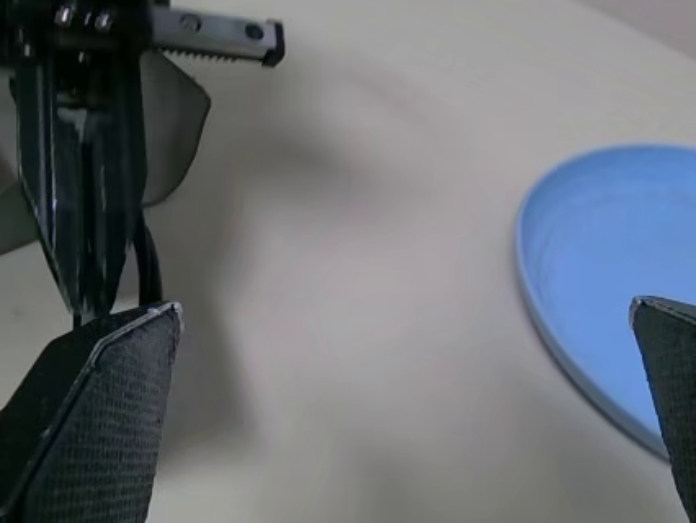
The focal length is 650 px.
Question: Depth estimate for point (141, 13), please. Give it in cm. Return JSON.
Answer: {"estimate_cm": 18}

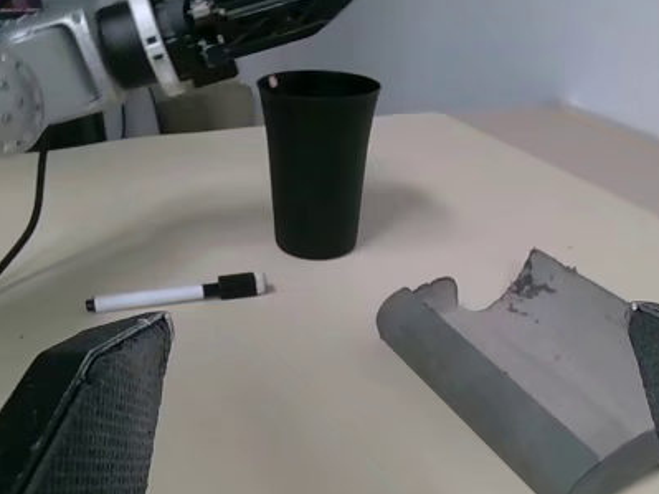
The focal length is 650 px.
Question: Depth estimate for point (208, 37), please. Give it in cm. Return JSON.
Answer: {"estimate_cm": 37}

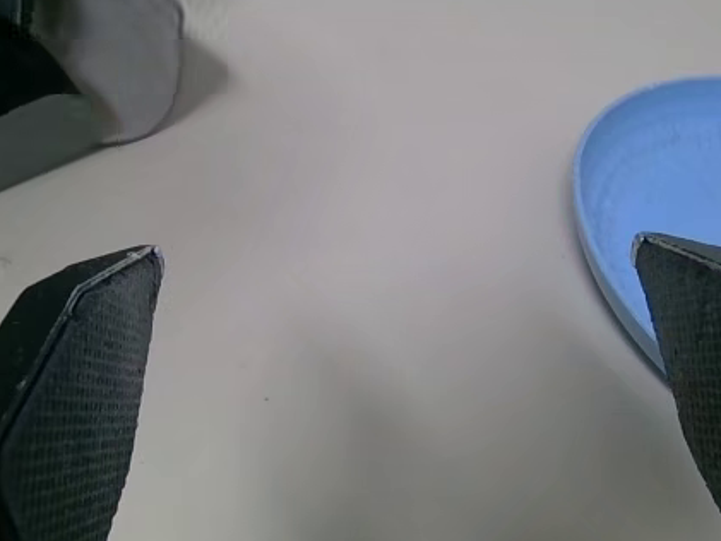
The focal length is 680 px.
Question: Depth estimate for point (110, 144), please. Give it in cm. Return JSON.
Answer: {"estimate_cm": 25}

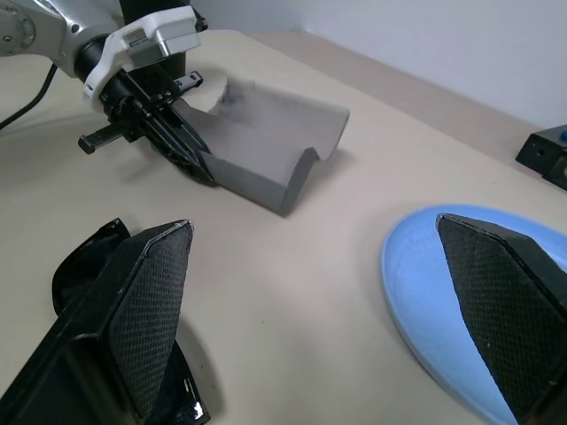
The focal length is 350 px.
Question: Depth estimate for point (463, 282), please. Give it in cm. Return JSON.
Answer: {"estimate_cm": 9}

